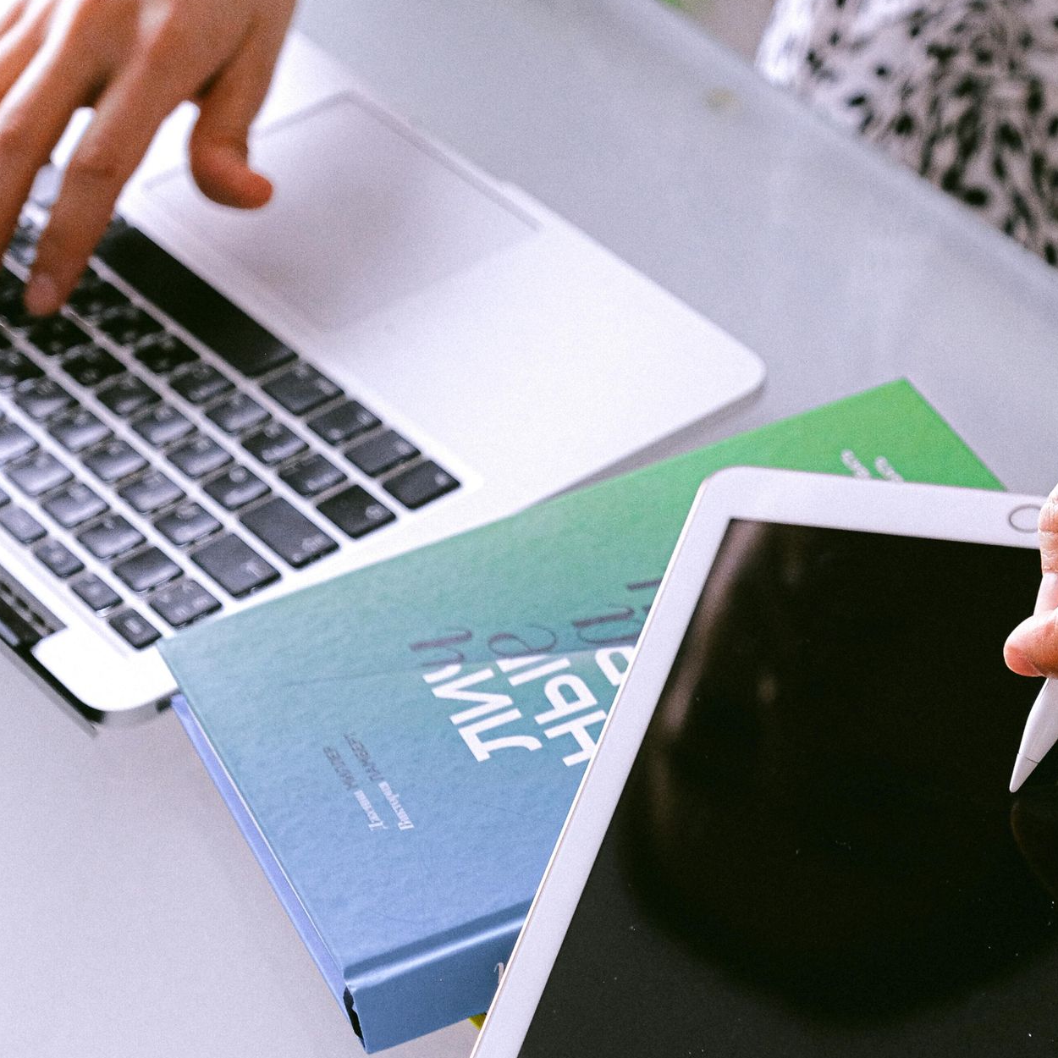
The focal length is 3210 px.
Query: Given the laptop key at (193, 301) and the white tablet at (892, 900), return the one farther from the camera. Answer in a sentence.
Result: Comparing the white tablet at (892, 900) and the laptop key at (193, 301), the more distant object is the laptop key.
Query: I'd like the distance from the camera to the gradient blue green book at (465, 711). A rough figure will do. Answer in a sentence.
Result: From where the picture was taken, the gradient blue green book at (465, 711) is about 77 cm away.
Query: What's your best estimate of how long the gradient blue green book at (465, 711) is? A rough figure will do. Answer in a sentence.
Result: The longest measurement of the gradient blue green book at (465, 711) is around 19 cm.
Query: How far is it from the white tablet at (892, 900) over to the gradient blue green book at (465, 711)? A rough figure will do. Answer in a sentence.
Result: distance from the white tablet at (892, 900) to the gradient blue green book at (465, 711) is roughly 13 cm
